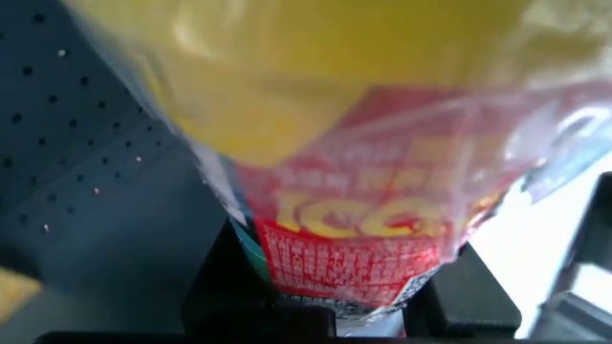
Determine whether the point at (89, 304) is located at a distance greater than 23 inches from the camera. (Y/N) N
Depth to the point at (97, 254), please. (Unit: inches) That's 10.8 inches.
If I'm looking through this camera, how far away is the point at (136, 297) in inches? About 10.2 inches from the camera.
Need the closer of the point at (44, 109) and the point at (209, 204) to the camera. Should be the point at (44, 109).
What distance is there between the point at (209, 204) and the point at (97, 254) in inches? 4.1 inches or so.
